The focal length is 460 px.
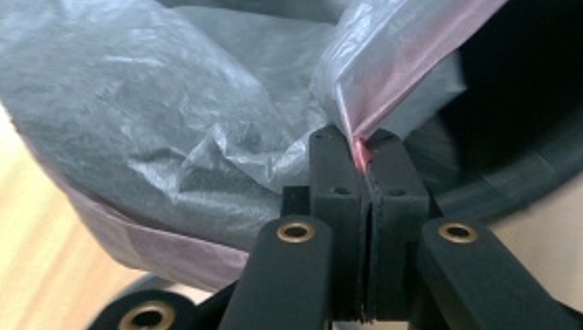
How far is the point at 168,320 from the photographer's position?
6.2cm

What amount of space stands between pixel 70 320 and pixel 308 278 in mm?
386

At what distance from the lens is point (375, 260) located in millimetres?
90

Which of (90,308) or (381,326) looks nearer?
(381,326)

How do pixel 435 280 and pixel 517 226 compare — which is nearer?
pixel 435 280

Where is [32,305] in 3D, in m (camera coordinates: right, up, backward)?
(-0.218, -0.120, -0.394)

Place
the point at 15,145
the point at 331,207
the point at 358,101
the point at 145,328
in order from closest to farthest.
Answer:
the point at 145,328 → the point at 331,207 → the point at 358,101 → the point at 15,145

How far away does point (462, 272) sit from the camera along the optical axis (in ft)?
0.219

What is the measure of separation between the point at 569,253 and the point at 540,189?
0.946 ft

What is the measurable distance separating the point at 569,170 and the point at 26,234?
1.430 ft

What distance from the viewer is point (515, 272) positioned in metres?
0.066

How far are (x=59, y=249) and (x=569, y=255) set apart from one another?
431mm

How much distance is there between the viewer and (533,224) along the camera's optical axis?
359 mm

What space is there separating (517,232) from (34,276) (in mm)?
411

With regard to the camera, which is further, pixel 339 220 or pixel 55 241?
pixel 55 241

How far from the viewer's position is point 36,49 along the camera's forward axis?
15.1cm

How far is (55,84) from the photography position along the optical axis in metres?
0.148

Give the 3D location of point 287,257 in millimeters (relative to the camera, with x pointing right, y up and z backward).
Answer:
(-1, -15, -72)

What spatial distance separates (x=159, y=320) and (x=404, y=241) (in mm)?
48

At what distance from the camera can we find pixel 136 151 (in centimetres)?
14.7

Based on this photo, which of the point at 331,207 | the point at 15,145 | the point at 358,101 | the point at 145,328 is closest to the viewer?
the point at 145,328

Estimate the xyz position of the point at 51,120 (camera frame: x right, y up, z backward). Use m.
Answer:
(-0.073, 0.014, -0.144)

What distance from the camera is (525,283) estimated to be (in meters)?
0.063
